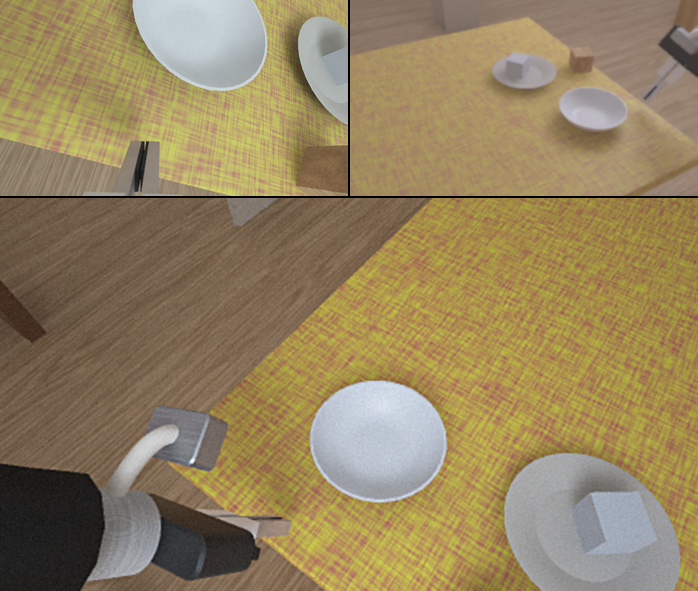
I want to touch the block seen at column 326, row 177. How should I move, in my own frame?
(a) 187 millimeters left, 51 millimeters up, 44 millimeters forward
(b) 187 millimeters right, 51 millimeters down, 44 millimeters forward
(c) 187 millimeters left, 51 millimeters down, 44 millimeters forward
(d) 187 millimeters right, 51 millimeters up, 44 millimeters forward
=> (b)
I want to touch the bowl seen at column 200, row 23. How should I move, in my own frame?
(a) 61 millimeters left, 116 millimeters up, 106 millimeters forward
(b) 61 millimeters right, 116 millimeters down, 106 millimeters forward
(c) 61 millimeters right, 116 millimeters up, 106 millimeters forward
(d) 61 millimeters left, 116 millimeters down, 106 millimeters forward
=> (c)
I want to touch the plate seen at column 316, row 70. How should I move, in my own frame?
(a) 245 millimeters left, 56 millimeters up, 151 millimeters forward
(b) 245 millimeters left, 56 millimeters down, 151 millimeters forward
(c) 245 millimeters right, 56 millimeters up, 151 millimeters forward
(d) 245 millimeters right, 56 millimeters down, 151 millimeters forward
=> (c)
